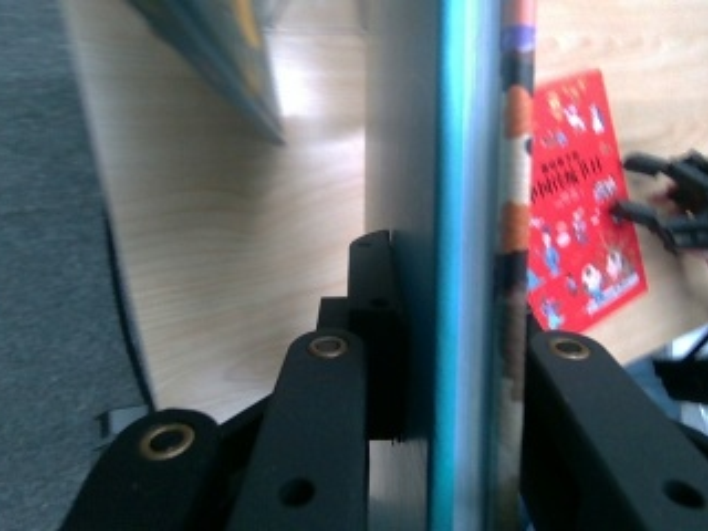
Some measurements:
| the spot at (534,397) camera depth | 2.7 inches |
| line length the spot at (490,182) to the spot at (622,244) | 20.5 inches |
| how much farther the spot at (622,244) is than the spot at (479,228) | 17.4 inches |
